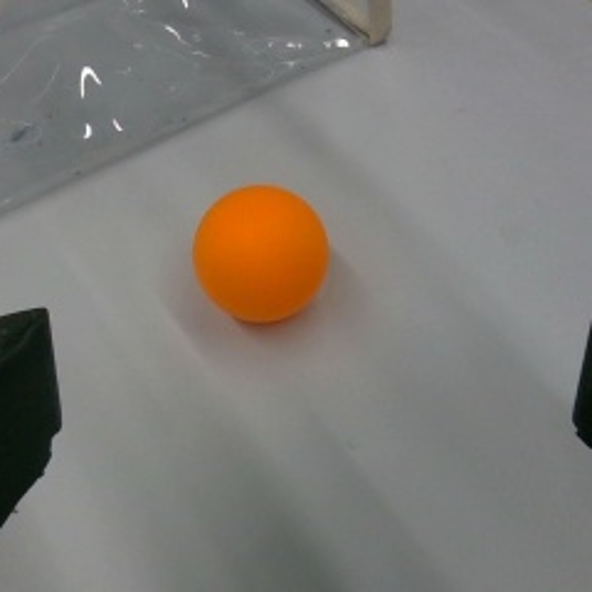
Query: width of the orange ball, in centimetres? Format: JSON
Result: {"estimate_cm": 3.8}
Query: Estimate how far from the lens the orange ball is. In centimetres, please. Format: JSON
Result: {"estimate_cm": 14.2}
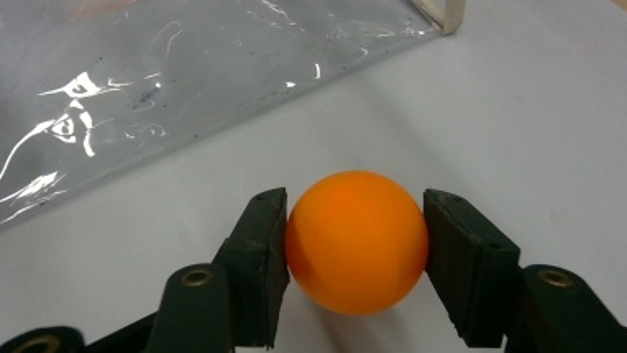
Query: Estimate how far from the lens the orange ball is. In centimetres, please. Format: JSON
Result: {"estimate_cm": 7.6}
